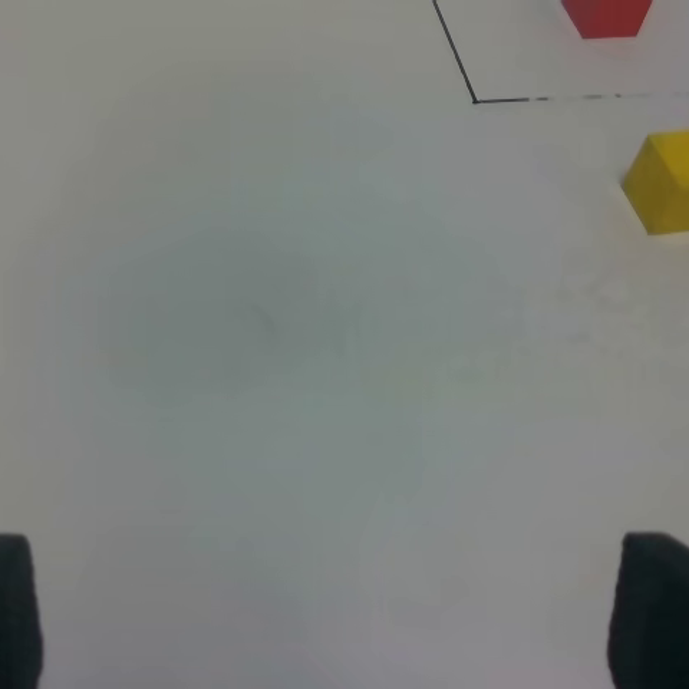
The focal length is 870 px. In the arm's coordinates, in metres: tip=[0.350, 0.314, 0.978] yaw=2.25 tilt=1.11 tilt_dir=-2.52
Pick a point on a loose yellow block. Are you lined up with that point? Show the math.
Loose yellow block: pixel (682, 180)
Going straight down, the gripper lands: below the picture
Gap right in the picture ≈ 0.198 m
Gap up in the picture ≈ 0.284 m
Picture right, in the arm's axes = (cos(yaw), sin(yaw)) = (cos(2.25), sin(2.25)) = (-0.628, 0.778)
Picture up, in the arm's axes = (-sin(yaw), cos(yaw)) = (-0.778, -0.628)
Move = gap right × picture right + gap up × picture up = 0.198 × (-0.628, 0.778) + 0.284 × (-0.778, -0.628) = (-0.345, -0.024) m
New position = tip + move = (0.350, 0.314) + (-0.345, -0.024) = (0.005, 0.290) m
Length of the move = √((-0.345)² + (-0.024)²) = 0.346 m
Lined up (within 0.02 m)? 0.346 ≥ 0.02, so no
